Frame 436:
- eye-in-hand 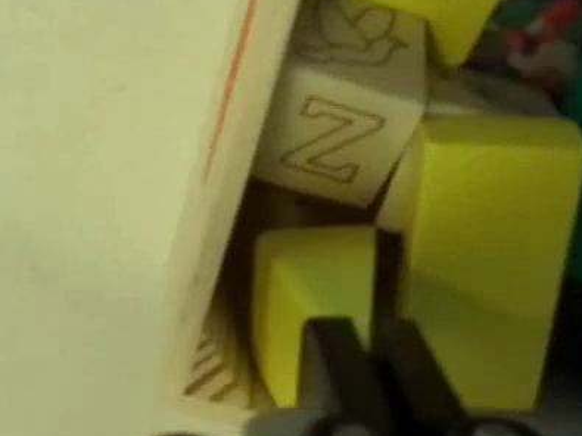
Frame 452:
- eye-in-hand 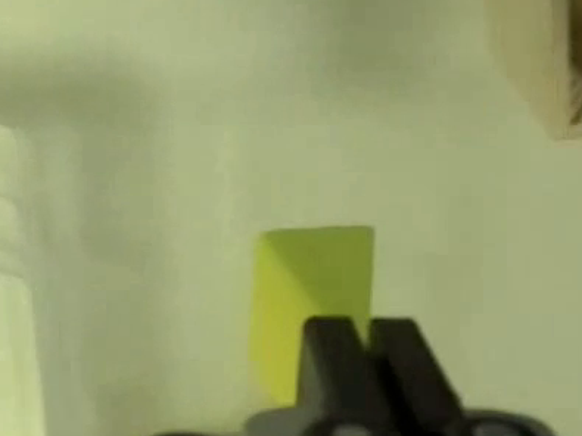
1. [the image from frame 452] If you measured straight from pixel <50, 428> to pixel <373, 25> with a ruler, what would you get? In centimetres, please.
19.5 cm
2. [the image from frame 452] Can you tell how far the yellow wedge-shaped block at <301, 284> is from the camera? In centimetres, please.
19.6 cm
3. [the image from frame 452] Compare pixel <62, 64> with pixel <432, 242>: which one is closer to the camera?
Pixel <62, 64>
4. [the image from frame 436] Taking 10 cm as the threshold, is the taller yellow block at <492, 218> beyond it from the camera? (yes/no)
Yes
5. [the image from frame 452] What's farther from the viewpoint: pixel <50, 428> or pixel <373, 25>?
Pixel <50, 428>
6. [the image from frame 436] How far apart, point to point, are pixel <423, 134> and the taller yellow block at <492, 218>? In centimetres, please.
2.0 cm
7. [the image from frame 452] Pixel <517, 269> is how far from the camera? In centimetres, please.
39.9 cm
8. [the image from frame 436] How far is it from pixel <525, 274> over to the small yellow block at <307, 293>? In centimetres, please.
4.2 cm
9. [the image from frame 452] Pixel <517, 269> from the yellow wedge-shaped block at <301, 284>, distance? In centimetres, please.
21.8 cm
